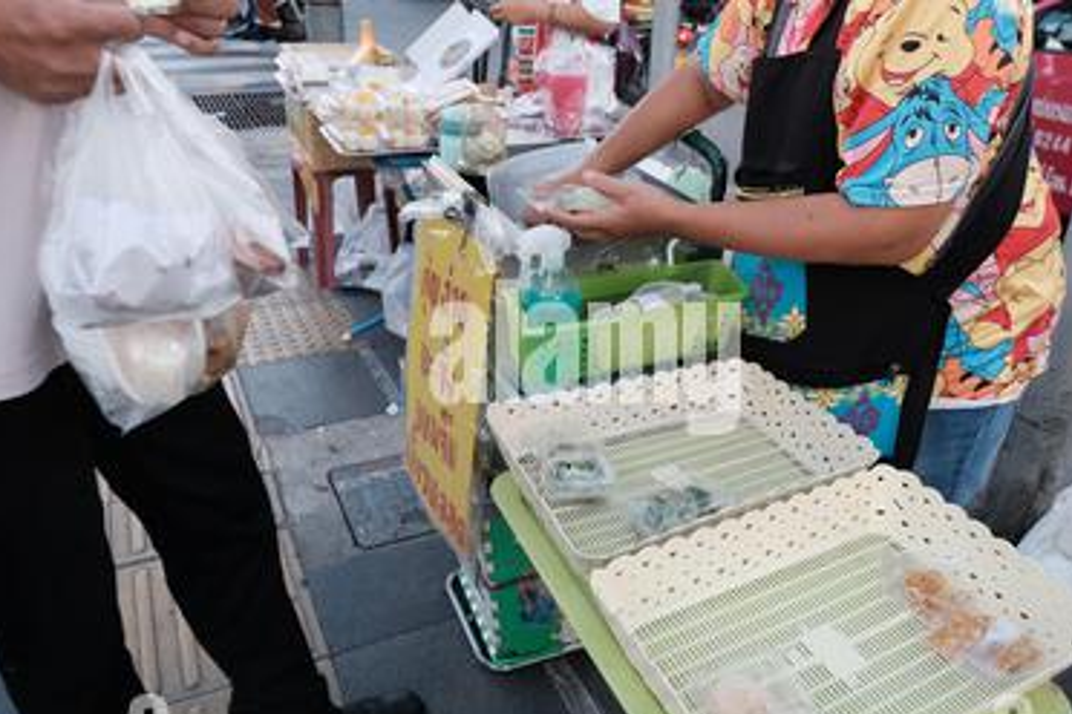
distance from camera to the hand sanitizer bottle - 1.3m
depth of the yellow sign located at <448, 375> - 1.5m
